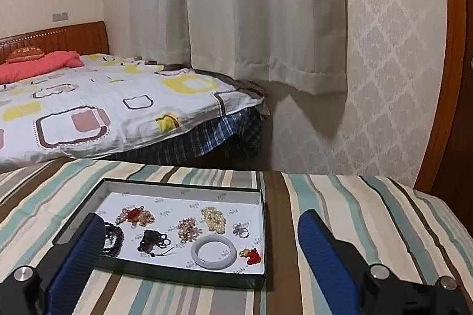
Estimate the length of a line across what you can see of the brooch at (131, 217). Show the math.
True size ≈ 7.0 cm
Edge pixels: (115, 219), (152, 215)
Size in pixels = √((152 - 115)² + (219 - 215)²) = 37 px
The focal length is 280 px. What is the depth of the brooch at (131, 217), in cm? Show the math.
Distance from the camera = focal length · true size / size in pixels = 280 · 7.0 / 37 = 53.0 cm
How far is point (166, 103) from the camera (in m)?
1.066
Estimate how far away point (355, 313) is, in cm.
6.1
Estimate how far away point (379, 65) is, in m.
0.731
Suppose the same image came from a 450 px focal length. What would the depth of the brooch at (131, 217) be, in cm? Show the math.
Distance from the camera = focal length · true size / size in pixels = 450 · 7.0 / 37 = 85.1 cm
